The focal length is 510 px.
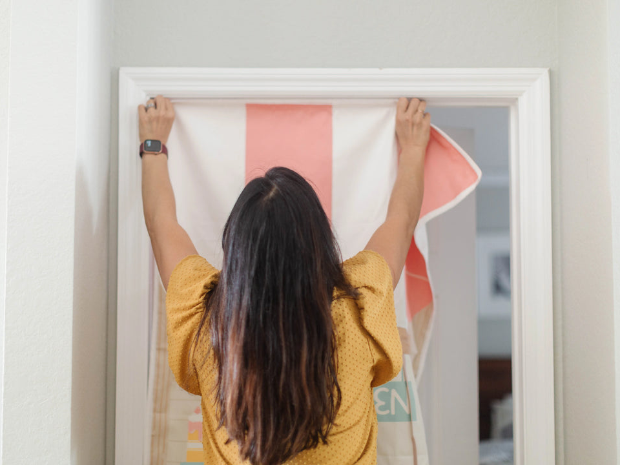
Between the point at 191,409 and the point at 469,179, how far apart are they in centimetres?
96

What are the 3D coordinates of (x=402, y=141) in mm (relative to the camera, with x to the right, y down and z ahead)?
(245, -240, 1348)

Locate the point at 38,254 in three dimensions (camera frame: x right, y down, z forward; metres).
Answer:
(-0.55, 0.05, 1.03)

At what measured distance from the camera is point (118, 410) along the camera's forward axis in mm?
1272

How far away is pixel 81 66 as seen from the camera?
1.09 m

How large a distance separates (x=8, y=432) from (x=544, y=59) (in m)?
1.52

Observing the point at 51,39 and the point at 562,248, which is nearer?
the point at 51,39

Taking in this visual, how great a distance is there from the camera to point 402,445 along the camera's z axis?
1.38 m

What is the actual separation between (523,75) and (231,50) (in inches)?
30.0

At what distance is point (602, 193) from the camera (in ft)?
3.66

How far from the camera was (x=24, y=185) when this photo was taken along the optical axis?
1.03 meters

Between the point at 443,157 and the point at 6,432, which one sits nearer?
the point at 6,432

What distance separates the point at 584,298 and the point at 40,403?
1.21 meters

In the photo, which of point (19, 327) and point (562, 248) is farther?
point (562, 248)

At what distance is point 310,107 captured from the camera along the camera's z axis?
1375mm

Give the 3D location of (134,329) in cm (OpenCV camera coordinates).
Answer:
(-45, 25, 129)

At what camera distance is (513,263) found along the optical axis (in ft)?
4.49

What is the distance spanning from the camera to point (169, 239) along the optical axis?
114cm

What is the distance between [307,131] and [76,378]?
2.68 ft

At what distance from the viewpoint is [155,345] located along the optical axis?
1.34 metres

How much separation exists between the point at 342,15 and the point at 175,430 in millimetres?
1177
